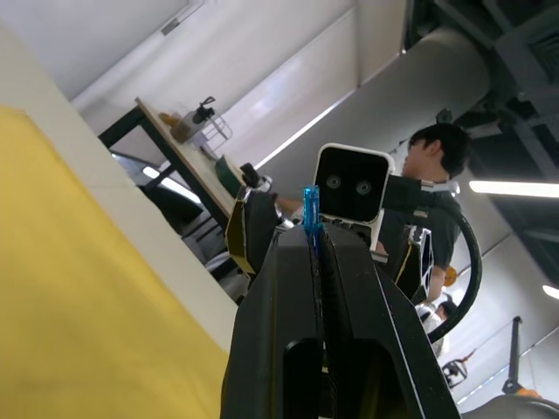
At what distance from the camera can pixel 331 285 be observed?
73 millimetres

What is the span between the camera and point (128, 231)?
0.537 metres

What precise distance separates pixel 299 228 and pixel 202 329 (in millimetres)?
440

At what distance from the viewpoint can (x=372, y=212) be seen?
0.680ft

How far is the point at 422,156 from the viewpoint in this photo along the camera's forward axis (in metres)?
1.199

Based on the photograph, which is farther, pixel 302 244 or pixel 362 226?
pixel 362 226

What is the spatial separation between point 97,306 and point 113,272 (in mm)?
75

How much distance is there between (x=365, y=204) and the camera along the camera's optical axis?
209 mm

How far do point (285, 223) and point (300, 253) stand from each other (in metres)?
0.112

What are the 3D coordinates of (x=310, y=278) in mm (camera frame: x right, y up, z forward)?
(6, -13, 68)

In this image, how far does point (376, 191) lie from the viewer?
205 millimetres

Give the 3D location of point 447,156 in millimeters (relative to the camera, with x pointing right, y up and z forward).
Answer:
(571, 187, 1166)

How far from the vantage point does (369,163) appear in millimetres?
204

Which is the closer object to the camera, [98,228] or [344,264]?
[344,264]

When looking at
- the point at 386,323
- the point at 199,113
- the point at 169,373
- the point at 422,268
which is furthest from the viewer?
the point at 199,113

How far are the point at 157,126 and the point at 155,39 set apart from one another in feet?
1.036

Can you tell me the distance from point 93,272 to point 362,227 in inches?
11.74

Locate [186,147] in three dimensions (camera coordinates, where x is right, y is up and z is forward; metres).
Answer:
(-0.389, 0.267, 1.423)

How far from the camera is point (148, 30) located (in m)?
1.187

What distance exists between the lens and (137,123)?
122.6cm

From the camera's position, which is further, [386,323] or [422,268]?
[422,268]

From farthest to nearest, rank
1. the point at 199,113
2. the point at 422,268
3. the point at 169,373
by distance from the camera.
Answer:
the point at 199,113 → the point at 169,373 → the point at 422,268

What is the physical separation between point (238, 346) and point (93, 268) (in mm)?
367
